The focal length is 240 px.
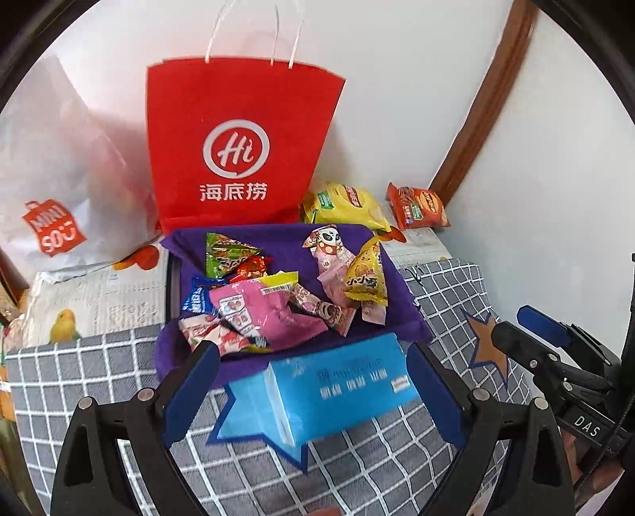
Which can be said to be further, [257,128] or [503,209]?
[503,209]

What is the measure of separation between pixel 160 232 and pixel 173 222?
57 mm

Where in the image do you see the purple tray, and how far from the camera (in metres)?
[401, 289], 0.357 metres

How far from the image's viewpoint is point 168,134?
0.689ft

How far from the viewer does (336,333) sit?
319mm

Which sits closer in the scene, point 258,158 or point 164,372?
point 164,372

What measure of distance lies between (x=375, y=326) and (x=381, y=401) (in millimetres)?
134

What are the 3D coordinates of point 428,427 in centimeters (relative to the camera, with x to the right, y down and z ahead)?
(16.0, 21.0, 26.4)

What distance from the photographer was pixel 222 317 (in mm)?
263

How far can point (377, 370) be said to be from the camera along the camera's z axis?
24.2cm

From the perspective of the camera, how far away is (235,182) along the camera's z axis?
0.305 meters

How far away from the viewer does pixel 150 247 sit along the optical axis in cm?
32.6

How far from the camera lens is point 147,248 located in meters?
0.322

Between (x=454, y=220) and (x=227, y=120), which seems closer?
(x=227, y=120)

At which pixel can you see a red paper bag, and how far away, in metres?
[237, 143], 0.258 metres

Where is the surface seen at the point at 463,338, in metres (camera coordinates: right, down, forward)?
(0.274, 0.114, 0.375)

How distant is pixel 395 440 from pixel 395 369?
0.106m

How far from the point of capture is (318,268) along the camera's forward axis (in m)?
0.382

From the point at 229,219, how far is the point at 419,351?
1.070 feet
